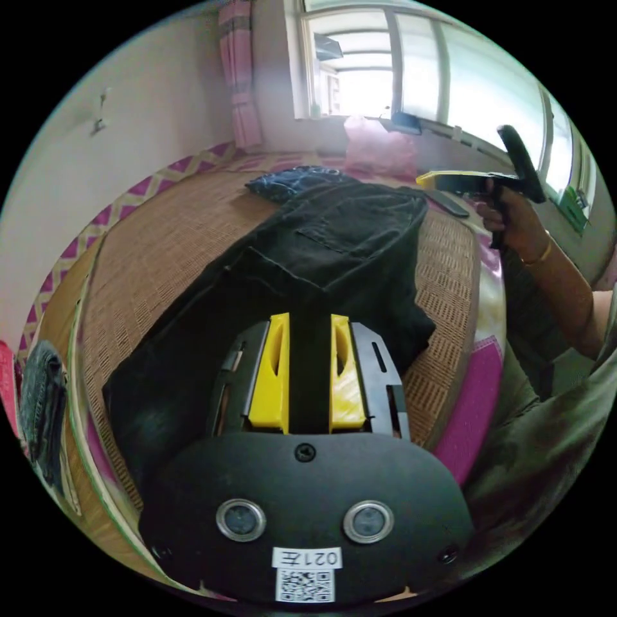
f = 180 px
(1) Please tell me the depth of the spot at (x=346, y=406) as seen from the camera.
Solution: Somewhere near 6.6 centimetres.
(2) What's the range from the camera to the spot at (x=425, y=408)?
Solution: 14.1 centimetres from the camera.
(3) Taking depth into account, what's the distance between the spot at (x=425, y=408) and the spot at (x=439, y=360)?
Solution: 5.7 centimetres
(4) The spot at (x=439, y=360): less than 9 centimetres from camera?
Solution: Nope.
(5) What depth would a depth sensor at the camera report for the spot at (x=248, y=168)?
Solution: Maybe 83.8 centimetres.
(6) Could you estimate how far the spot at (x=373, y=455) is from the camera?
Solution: Approximately 4.4 centimetres.
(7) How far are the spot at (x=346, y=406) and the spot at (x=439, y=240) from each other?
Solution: Roughly 38.6 centimetres in a straight line.
